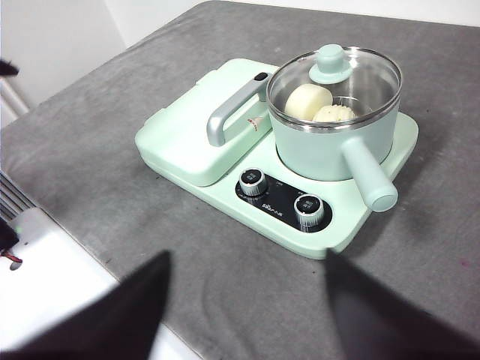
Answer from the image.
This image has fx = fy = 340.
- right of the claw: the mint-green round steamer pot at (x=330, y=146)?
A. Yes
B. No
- A
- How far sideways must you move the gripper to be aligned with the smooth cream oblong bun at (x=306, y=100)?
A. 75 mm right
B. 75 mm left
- A
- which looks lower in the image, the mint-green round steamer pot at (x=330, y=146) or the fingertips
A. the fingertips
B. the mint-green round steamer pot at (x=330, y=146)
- A
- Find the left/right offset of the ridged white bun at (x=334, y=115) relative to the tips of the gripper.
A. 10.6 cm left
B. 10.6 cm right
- B
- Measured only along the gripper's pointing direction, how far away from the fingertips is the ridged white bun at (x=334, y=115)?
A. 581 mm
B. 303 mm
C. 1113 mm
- B
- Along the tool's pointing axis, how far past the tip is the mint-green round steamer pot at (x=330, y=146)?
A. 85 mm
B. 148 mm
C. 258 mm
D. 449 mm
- C
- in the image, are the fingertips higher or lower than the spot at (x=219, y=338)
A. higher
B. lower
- A
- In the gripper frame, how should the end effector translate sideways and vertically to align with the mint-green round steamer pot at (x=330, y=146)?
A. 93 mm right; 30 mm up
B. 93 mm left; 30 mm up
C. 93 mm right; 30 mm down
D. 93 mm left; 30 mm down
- C
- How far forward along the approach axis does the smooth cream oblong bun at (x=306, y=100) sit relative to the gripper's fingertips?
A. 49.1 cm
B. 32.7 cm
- B
